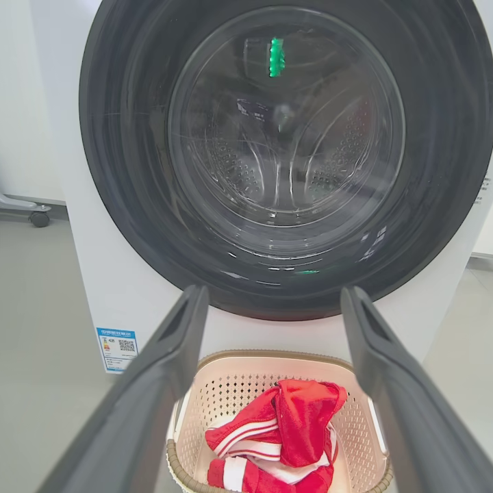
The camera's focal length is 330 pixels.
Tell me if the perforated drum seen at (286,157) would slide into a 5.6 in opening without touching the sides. no
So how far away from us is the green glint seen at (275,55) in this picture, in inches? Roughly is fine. 15
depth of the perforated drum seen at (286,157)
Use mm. 443
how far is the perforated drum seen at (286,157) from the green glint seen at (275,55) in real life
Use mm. 118
